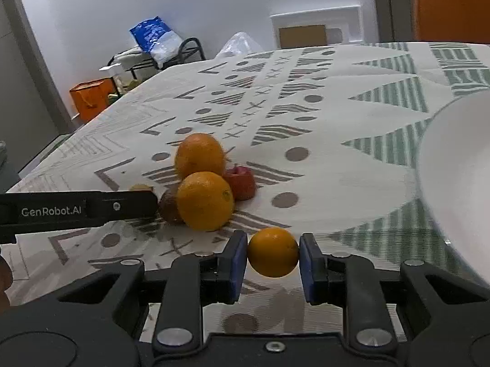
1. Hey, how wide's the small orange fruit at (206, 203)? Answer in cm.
I'd estimate 3.7 cm.
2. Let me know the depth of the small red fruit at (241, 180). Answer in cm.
I'd say 23.7 cm.
